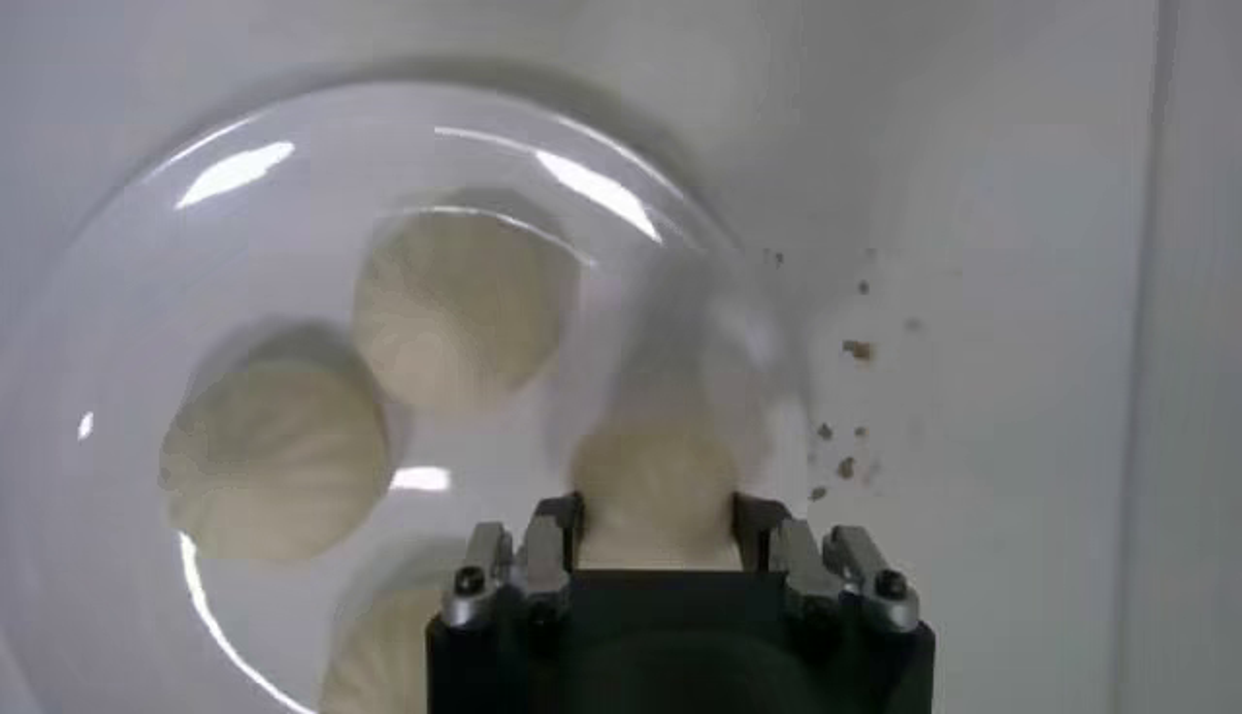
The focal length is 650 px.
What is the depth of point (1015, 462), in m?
0.32
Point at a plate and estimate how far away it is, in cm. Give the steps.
Location: (218, 257)
Edge pixels: (238, 121), (436, 581)
Size in pixels = √((436 - 238)² + (581 - 121)²) = 501 px
Physical size ≈ 19.9 cm
Distance = focal length × physical size / size in pixels = 650 × 19.9 / 501 = 25.8 cm
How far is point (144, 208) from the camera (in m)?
0.24
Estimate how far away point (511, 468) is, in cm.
28.0
